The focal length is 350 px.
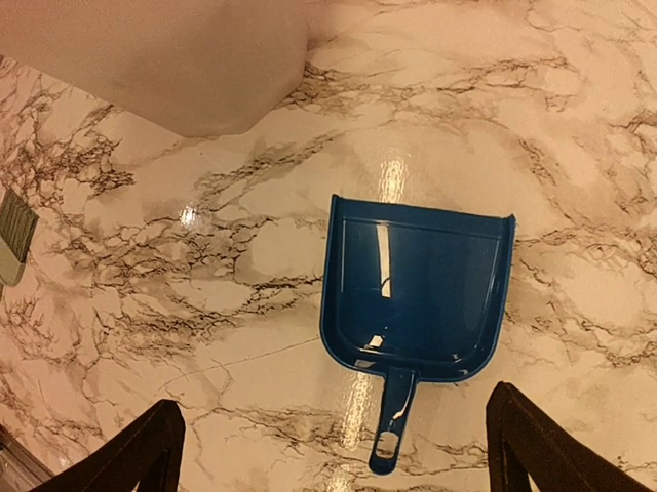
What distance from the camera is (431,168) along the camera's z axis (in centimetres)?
24.0

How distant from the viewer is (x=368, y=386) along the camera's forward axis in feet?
0.766

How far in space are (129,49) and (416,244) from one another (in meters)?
0.205

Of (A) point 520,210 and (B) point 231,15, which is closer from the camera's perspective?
(B) point 231,15

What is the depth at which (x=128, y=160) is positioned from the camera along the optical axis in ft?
1.012

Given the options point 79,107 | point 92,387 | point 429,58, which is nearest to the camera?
point 429,58

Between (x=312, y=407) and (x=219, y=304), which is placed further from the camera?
(x=219, y=304)

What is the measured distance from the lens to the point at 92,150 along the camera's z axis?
1.070 ft

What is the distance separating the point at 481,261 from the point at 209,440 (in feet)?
0.834

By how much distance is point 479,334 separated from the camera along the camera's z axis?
0.213 metres

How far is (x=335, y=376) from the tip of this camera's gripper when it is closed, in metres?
0.152

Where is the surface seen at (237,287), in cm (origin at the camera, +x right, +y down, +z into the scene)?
(-6.3, 3.3, 26.4)

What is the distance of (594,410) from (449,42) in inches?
12.29

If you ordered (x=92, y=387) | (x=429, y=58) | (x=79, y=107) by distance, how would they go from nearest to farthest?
(x=429, y=58) < (x=92, y=387) < (x=79, y=107)

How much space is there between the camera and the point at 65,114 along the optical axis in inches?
13.84

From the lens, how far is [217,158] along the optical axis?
28.2 centimetres

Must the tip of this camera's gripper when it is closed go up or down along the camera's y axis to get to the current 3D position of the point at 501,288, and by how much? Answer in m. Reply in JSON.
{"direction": "up", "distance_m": 0.023}

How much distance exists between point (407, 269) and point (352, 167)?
3.29 inches

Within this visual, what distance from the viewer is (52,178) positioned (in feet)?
1.121

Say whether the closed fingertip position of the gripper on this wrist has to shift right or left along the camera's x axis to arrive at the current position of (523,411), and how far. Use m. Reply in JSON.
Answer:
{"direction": "right", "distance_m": 0.053}

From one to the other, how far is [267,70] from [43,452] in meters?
0.525

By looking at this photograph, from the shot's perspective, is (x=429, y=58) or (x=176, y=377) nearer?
(x=429, y=58)

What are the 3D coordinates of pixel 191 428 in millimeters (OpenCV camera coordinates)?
(-110, 159, 262)

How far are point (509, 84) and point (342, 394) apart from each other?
0.267 metres

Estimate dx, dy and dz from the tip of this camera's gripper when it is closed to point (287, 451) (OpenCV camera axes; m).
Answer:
(-0.026, 0.108, 0.147)

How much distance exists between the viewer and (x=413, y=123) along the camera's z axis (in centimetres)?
24.6

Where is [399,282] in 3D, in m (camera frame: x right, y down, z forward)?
(0.053, 0.025, 0.229)
